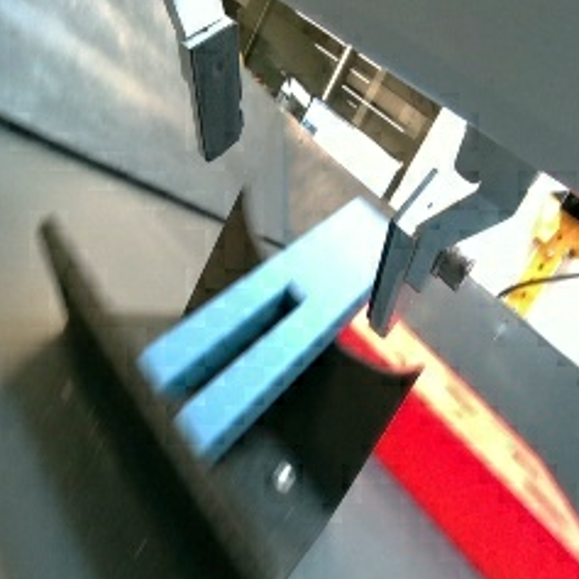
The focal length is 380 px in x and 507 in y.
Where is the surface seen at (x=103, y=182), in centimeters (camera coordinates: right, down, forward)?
(-15.8, -6.8, 31.7)

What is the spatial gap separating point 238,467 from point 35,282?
0.113 metres

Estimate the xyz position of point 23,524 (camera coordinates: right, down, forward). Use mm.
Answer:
(-72, 47, 99)

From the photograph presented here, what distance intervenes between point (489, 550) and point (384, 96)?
3540 mm

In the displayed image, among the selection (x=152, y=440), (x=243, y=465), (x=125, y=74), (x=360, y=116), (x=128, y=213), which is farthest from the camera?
(x=360, y=116)

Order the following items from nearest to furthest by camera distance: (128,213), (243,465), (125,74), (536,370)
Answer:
(243,465), (128,213), (125,74), (536,370)

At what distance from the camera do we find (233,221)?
0.216 metres

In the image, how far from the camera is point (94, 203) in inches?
10.74

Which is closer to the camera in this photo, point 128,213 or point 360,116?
point 128,213

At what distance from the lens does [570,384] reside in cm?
51.0

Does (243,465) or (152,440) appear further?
(243,465)

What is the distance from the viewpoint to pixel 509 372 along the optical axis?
0.534 meters

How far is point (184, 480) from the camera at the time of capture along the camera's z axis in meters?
0.100

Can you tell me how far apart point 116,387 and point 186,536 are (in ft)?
0.143

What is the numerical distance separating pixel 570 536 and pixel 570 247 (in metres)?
0.432

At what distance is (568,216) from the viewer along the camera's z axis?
569 mm

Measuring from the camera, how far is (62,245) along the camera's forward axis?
5.11 inches

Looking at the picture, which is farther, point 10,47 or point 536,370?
point 536,370

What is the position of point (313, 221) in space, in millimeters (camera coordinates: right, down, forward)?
(42, -89, 661)

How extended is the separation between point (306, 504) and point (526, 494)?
0.580ft

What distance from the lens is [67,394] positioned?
0.138 m

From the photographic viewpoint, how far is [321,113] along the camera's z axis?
93.88 inches

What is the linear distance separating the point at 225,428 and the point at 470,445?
0.199 metres
